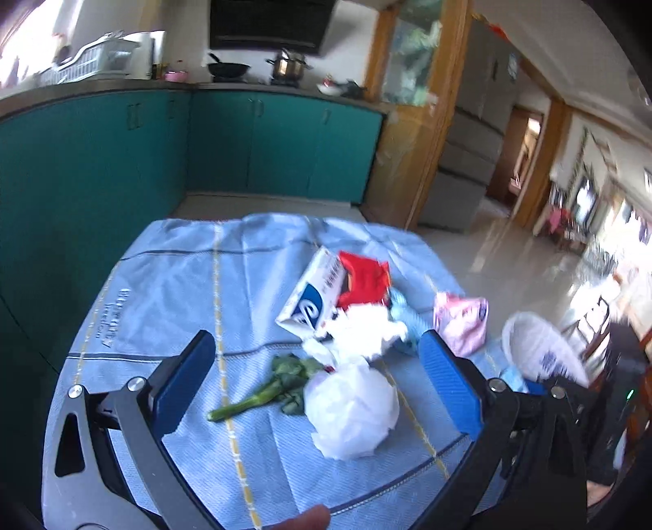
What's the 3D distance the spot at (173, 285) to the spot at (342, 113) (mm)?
1560 millimetres.
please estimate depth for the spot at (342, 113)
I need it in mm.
1422 millimetres.
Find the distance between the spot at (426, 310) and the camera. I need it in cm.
31.8 centimetres.
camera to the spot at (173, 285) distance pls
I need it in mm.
271 millimetres.
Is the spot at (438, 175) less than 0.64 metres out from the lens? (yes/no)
No.
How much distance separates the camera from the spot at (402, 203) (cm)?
131.4 centimetres.
